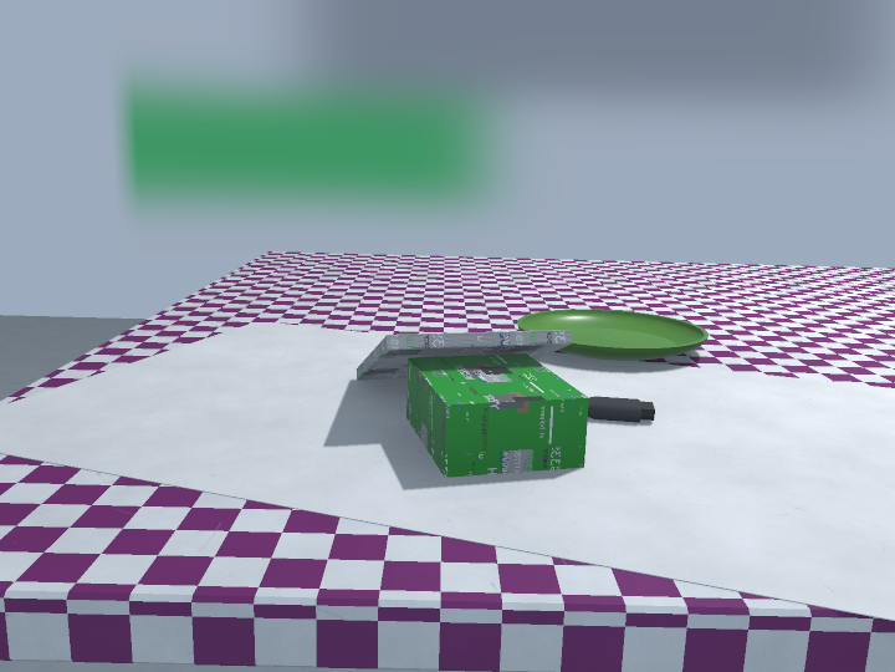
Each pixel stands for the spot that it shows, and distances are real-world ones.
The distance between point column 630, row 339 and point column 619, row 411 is 23.4 cm.
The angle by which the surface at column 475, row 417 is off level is 90°.
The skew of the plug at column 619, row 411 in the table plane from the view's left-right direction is 9°.
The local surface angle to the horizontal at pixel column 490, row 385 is 0°.
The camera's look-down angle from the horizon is 13°.
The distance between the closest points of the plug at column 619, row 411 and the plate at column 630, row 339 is 11.0 cm.
